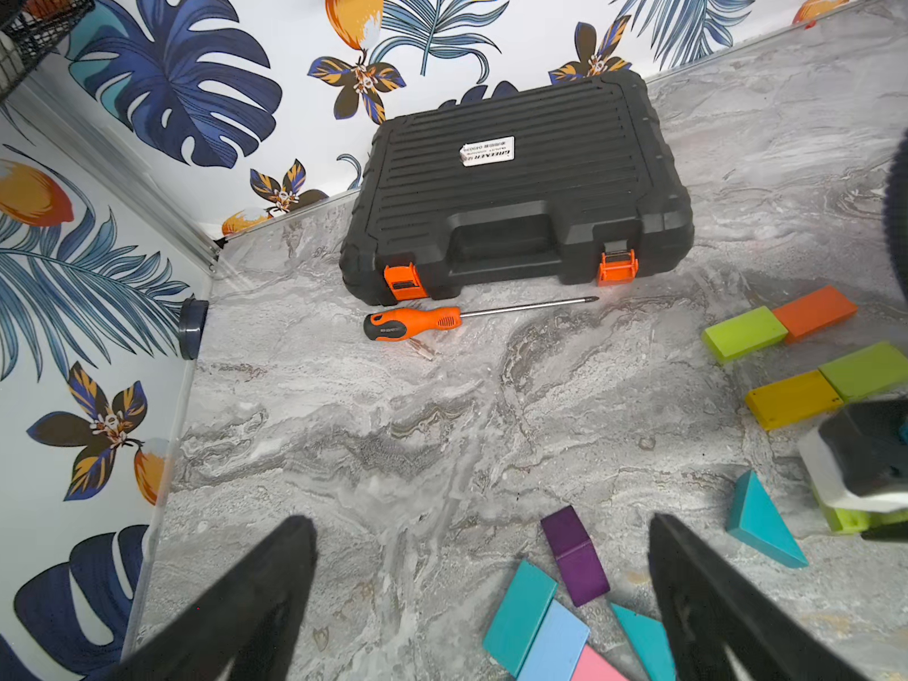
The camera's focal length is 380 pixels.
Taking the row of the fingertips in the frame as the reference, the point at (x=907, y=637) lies below it.
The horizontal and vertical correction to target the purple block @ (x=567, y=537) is 6.4 centimetres right and 17.7 centimetres down.
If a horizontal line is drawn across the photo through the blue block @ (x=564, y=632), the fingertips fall above it.
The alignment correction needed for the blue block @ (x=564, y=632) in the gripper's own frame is 5.6 centimetres right and 20.8 centimetres down.
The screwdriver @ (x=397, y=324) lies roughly 33.8 centimetres from the fingertips.
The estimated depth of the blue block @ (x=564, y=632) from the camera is 26.1 centimetres.
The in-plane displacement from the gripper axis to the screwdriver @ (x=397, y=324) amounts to 9.2 centimetres left and 10.3 centimetres down.
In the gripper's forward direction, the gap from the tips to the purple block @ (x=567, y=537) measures 12.5 centimetres.
